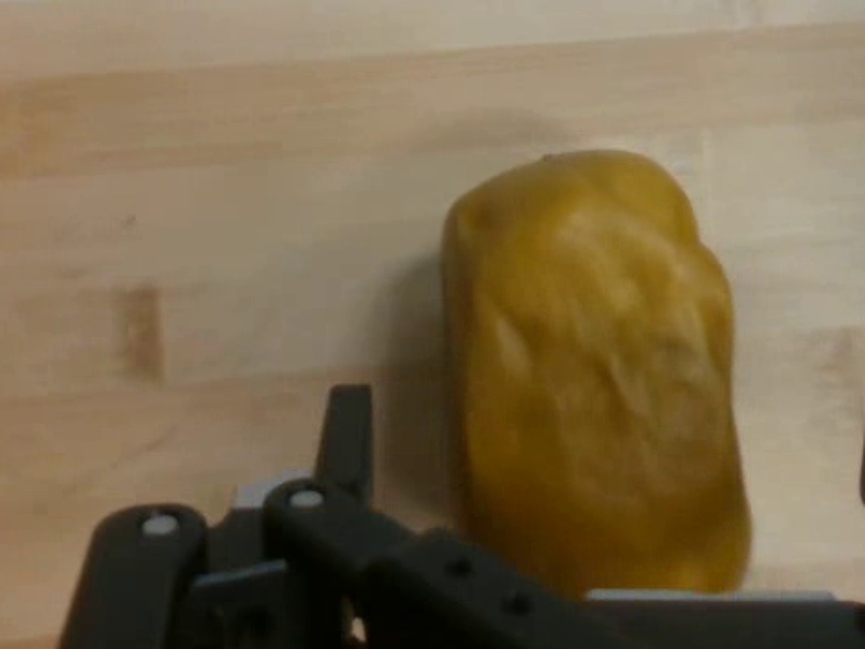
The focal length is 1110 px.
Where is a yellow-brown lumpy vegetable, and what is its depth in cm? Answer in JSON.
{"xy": [589, 312], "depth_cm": 20.8}
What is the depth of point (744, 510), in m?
0.207
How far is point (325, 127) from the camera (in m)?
0.274
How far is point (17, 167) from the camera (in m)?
0.268
